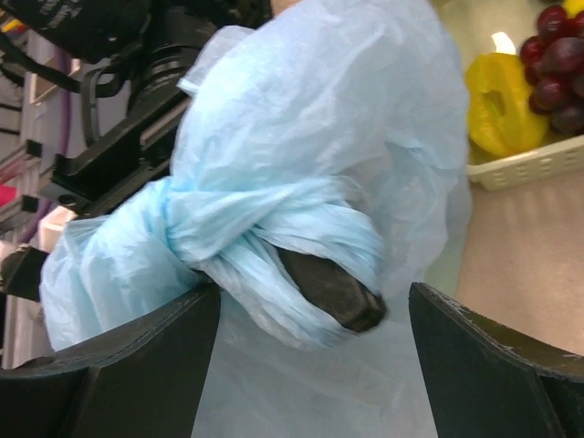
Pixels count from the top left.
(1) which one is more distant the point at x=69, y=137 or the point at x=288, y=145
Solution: point at x=69, y=137
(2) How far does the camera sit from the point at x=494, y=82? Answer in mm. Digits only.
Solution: 280
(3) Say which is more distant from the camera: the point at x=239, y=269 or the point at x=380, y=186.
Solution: point at x=380, y=186
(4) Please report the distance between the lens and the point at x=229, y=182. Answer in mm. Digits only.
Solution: 106
